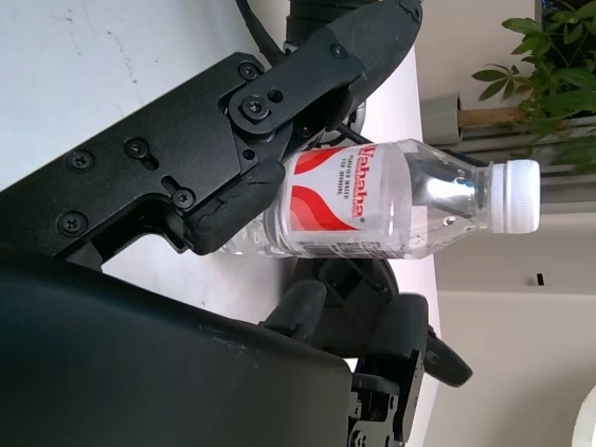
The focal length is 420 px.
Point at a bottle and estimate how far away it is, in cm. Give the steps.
Position in the image: (377, 208)
Endpoints: (380, 143), (380, 257)
Span in pixels = 257 − 143 = 114 px
Physical span ≈ 5.3 cm
Distance from the camera = focal length × physical span ÷ span in pixels = 420 × 5.3 ÷ 114 = 19.5 cm
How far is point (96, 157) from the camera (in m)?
0.069
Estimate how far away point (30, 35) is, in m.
0.154
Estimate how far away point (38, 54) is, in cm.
15.7
